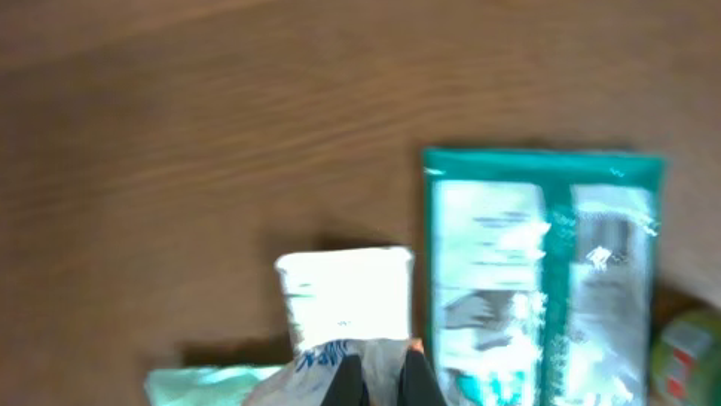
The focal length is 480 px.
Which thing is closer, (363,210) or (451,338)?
(451,338)

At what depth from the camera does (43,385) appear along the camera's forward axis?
12.40 inches

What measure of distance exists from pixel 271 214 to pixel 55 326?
155 millimetres

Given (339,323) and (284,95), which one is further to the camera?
(284,95)

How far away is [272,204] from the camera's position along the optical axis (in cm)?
30.3

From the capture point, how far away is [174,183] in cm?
30.6

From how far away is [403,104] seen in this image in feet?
0.971

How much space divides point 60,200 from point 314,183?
160 millimetres

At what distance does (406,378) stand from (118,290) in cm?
28.0

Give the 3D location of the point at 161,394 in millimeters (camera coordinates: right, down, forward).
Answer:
(-117, 113, 288)

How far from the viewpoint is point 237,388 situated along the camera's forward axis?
0.286 meters

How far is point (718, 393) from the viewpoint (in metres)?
0.221

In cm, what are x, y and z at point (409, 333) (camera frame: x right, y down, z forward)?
(3.0, 7.8, 28.7)

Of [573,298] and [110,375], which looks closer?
[573,298]

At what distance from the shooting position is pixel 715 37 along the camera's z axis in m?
0.283

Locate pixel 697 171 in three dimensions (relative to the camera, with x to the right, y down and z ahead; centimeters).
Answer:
(20.9, -1.9, 28.5)

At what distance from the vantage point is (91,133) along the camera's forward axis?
1.014 feet

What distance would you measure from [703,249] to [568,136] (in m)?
0.111

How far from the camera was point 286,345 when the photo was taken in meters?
0.304

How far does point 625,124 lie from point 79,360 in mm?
372

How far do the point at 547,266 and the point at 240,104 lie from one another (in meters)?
0.209
